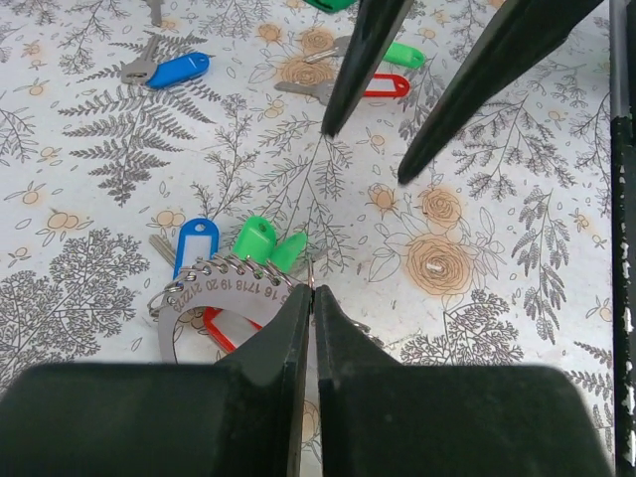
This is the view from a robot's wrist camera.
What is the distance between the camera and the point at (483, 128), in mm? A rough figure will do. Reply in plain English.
Maybe 284 mm.

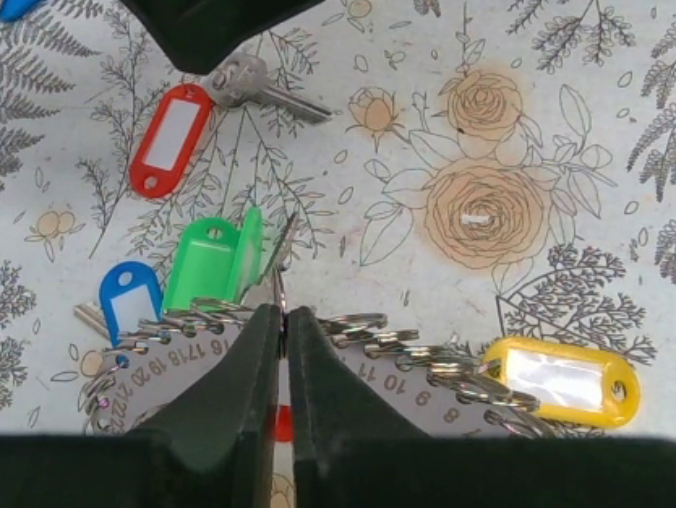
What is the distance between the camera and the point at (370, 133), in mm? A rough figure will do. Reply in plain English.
Maybe 230 mm.

